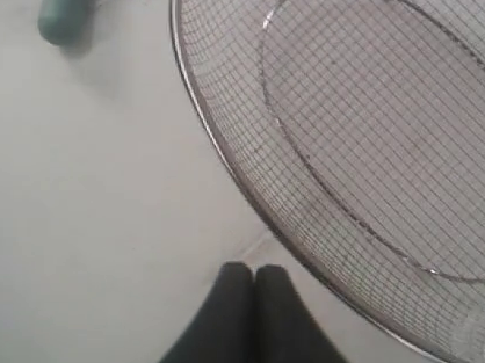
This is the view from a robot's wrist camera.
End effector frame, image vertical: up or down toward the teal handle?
Nudge it up.
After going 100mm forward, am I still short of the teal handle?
yes
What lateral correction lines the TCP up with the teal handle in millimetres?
That's 106mm left.
